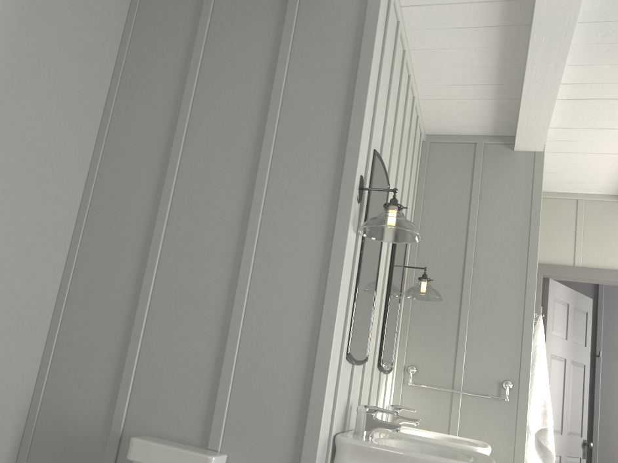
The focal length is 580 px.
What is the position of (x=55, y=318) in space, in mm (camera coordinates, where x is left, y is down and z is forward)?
(1037, 358, 2318)

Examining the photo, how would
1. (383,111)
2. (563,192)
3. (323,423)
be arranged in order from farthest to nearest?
(563,192) > (383,111) > (323,423)

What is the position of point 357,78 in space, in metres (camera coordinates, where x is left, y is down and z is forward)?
(-0.18, -0.59, 2.24)

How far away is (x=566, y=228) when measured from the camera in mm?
4590

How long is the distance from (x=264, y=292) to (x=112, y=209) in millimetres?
784

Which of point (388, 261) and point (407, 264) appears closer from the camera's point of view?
point (388, 261)

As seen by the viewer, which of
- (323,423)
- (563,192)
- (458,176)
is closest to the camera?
(323,423)

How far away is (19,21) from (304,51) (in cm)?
107

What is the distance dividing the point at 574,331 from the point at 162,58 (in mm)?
3918

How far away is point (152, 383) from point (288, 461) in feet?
1.94

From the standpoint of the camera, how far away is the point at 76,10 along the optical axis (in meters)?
2.33

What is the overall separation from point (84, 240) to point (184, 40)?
3.19 feet

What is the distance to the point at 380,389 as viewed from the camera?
9.95 ft

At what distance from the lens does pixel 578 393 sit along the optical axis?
4.78 metres

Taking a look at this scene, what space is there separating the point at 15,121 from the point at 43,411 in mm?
1122

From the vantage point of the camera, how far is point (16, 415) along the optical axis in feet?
7.14

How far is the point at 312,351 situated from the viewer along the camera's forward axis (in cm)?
201

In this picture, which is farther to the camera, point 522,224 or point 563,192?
point 563,192

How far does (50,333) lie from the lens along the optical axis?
2305mm

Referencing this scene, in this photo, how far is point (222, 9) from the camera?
8.27 ft

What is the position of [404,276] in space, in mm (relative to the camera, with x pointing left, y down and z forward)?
(-583, 280, 3625)

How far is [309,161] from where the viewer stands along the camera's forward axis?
7.25 feet

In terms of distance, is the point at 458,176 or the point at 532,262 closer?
the point at 532,262
